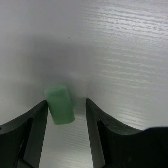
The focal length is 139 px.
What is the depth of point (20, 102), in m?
0.163
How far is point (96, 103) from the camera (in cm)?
15.2
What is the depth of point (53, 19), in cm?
13.2
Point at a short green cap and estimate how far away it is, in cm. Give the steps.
Pixel: (59, 104)
Edges: (54, 85), (66, 123)
Size in pixels = sqrt((66 - 54)^2 + (123 - 85)^2) = 40 px
True size ≈ 4.4 cm
Depth = focal length * true size / size in pixels = 139 * 4.4 / 40 = 15.3 cm
